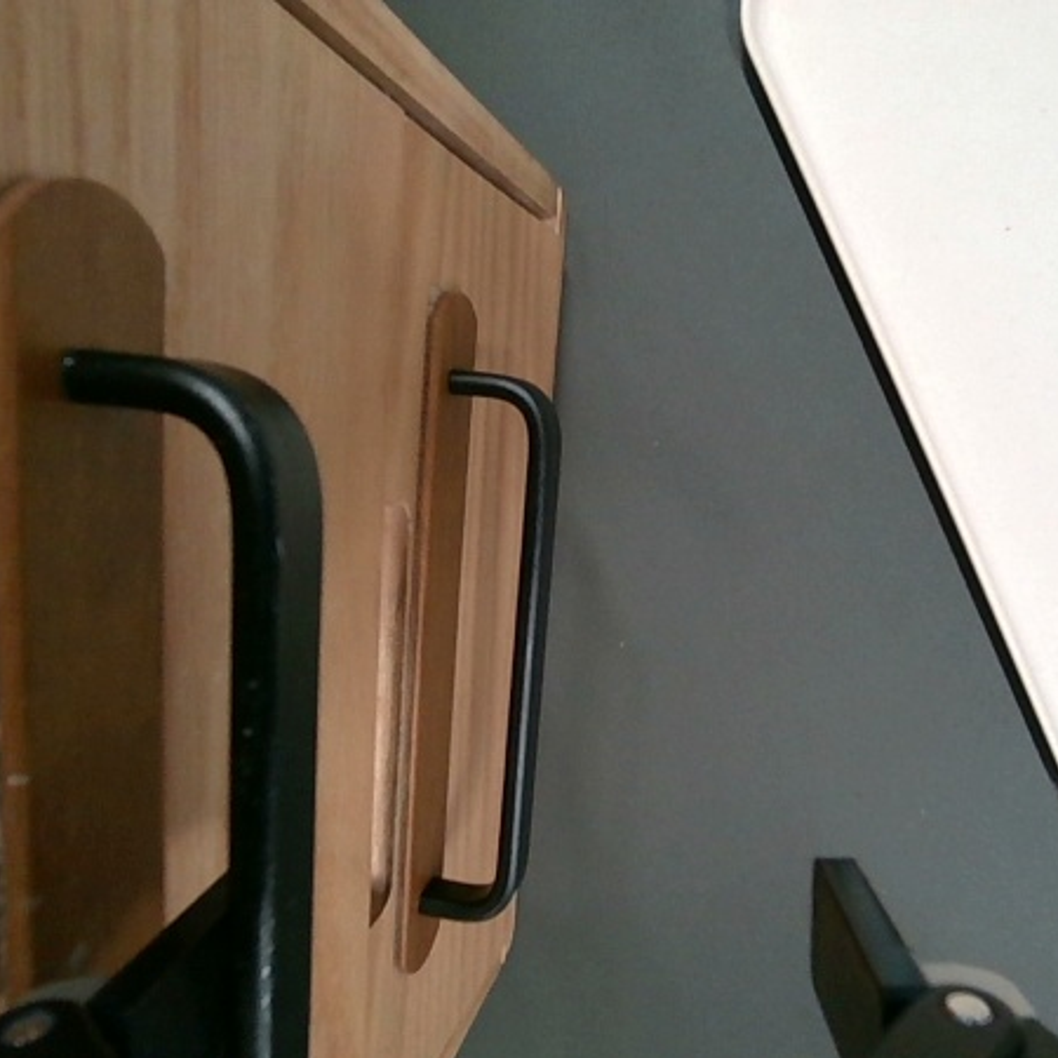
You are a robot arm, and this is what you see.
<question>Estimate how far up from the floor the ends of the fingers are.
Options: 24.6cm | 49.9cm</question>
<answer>24.6cm</answer>
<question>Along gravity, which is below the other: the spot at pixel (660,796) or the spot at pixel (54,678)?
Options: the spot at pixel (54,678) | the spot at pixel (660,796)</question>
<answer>the spot at pixel (660,796)</answer>
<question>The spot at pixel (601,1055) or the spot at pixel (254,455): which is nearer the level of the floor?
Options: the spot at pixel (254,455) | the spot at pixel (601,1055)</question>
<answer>the spot at pixel (601,1055)</answer>
